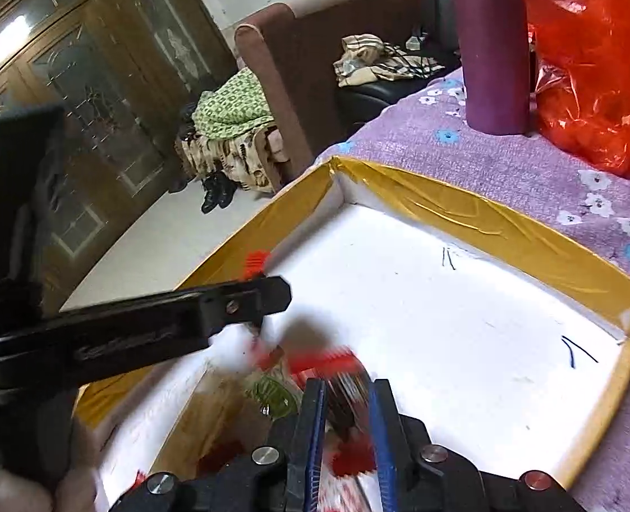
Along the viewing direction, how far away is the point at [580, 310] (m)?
0.137
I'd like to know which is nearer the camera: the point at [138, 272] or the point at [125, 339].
point at [125, 339]
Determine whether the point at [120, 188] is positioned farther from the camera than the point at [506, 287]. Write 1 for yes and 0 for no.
1
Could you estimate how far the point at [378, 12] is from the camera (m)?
1.180
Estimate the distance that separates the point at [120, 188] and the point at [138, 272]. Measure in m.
1.000
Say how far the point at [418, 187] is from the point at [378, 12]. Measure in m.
1.411
